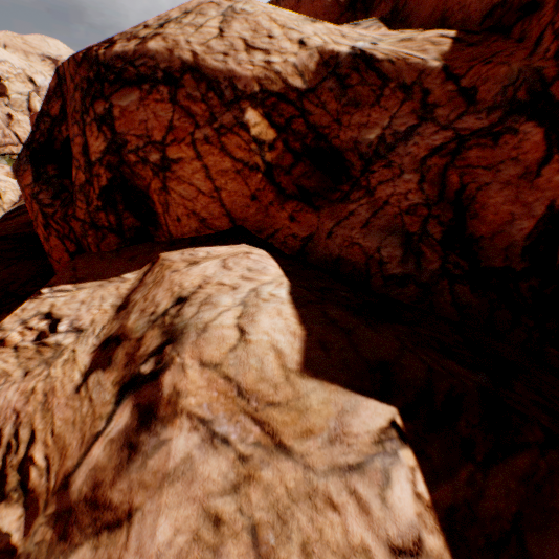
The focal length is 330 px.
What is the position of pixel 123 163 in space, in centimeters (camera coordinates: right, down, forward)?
(-426, -318, 929)

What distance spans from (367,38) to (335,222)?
5.51 m

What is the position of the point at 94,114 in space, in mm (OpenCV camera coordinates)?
(-4996, -4492, 9227)

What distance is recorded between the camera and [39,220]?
12107 millimetres

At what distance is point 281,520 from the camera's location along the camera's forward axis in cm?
372

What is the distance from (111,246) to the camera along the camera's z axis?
10.0 meters

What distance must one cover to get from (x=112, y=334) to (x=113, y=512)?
128 inches

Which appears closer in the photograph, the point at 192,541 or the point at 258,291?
the point at 192,541

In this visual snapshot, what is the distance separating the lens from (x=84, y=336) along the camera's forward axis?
22.6 feet

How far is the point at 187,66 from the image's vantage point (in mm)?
8422

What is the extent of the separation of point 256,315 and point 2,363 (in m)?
5.01

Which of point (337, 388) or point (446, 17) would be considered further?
point (446, 17)

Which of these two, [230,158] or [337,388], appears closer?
[337,388]

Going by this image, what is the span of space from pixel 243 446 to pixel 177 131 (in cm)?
762

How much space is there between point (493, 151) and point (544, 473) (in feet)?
20.9

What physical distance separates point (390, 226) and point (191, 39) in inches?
280

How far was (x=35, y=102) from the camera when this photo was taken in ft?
162

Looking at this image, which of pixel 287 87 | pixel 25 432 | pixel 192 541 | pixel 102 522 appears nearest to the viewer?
pixel 192 541

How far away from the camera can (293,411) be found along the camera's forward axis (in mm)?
4461

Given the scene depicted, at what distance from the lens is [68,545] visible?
4.02 metres

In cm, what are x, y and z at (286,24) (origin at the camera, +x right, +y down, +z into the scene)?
(20, -696, 896)

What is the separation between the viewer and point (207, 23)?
29.8 ft

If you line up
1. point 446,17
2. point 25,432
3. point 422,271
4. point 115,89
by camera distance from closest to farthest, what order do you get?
point 25,432
point 422,271
point 115,89
point 446,17
